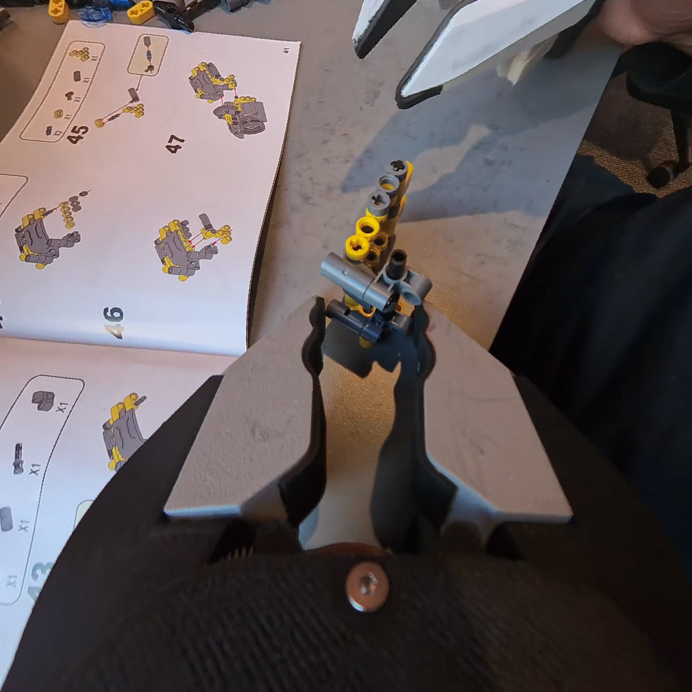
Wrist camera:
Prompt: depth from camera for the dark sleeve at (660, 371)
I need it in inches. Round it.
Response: In camera coordinates, the dark sleeve at (660, 371) has a depth of 5 inches.

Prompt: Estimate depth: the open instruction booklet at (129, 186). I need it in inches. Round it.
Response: The open instruction booklet at (129, 186) lies at roughly 6 inches from the camera.

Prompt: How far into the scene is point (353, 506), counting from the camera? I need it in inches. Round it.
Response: Relative to the camera, point (353, 506) sits at a depth of 5 inches.

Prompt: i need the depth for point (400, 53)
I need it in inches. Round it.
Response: Point (400, 53) appears at a camera distance of 8 inches.

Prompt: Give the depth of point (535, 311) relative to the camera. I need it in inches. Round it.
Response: The z-distance from the camera to point (535, 311) is 7 inches.

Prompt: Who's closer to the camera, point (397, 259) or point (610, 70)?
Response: Between point (397, 259) and point (610, 70), the one that comes first in depth is point (397, 259).

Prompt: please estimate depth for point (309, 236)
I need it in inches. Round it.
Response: The distance from the camera to point (309, 236) is 7 inches.

